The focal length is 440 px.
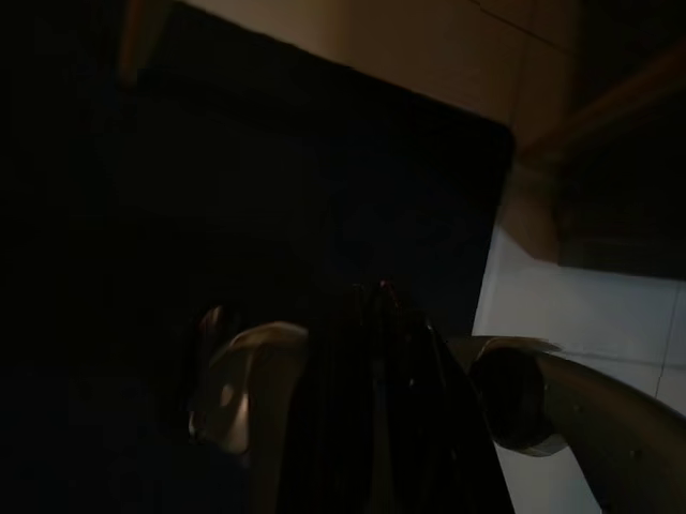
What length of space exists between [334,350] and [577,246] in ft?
2.808

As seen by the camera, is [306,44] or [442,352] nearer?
[442,352]

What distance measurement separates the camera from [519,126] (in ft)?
2.789

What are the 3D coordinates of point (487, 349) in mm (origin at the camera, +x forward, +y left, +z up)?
(360, -115, -78)

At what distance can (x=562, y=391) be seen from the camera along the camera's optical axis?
0.300 meters

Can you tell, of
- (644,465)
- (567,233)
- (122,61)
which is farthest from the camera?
(567,233)

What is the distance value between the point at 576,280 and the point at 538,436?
0.683 meters

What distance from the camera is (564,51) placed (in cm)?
88.6

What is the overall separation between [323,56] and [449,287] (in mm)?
455

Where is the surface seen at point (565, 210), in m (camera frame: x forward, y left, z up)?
(0.842, -0.421, 0.088)

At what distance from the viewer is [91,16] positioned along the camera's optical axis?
586 millimetres

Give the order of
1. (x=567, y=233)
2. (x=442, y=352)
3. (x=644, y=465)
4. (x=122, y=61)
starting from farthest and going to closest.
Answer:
(x=567, y=233), (x=122, y=61), (x=644, y=465), (x=442, y=352)

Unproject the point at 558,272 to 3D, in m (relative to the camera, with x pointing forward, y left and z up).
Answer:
(0.892, -0.433, -0.034)

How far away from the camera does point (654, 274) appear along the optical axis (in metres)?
0.728

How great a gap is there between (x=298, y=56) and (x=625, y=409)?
64.7 cm

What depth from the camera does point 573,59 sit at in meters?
0.891

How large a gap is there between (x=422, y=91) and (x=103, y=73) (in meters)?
0.507

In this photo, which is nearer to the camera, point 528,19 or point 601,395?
point 601,395

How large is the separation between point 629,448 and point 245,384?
0.254 m

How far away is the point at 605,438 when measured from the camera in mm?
270

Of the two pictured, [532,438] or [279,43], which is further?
[279,43]

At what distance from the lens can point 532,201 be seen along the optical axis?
864 millimetres

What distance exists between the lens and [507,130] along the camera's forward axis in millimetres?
840
